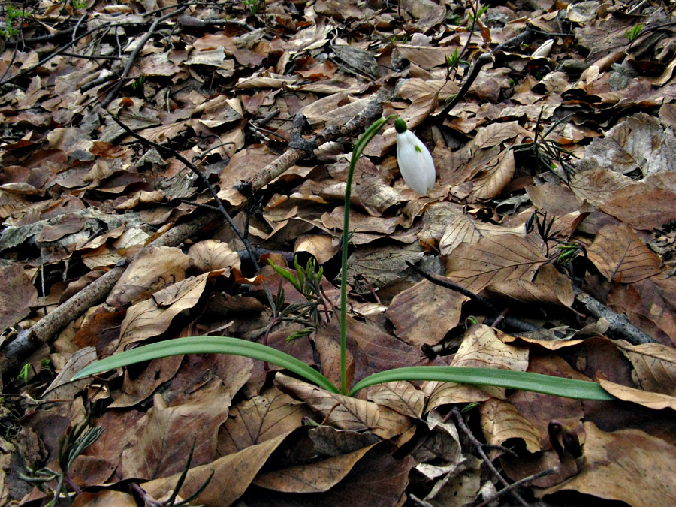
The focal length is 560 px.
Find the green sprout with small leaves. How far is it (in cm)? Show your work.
Location: (548, 150)
Opposite edges: (533, 134), (571, 175)
Apparent span = √((571 - 533)² + (175 - 134)²) = 56 px
True span ≈ 3.1 cm
Distance = focal length × true span / apparent span = 560 × 3.1 / 56 = 31.0 cm
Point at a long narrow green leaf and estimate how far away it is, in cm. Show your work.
Location: (491, 379)
Opposite edges: (358, 381), (613, 397)
Apparent span = √((613 - 358)² + (397 - 381)²) = 256 px
True span ≈ 8.6 cm
Distance = focal length × true span / apparent span = 560 × 8.6 / 256 = 18.8 cm
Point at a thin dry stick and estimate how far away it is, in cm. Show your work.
Location: (203, 182)
Opposite edges: (112, 116), (259, 267)
Apparent span = √((259 - 112)² + (267 - 116)²) = 211 px
True span ≈ 12.1 cm
Distance = focal length × true span / apparent span = 560 × 12.1 / 211 = 32.1 cm
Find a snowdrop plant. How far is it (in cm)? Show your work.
Location: (418, 182)
Opposite edges: (73, 378), (614, 396)
Apparent span = √((614 - 73)² + (396 - 378)²) = 541 px
True span ≈ 19.1 cm
Distance = focal length × true span / apparent span = 560 × 19.1 / 541 = 19.8 cm
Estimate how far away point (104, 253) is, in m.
0.329
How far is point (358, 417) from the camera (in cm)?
20.4
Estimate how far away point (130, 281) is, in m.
0.288
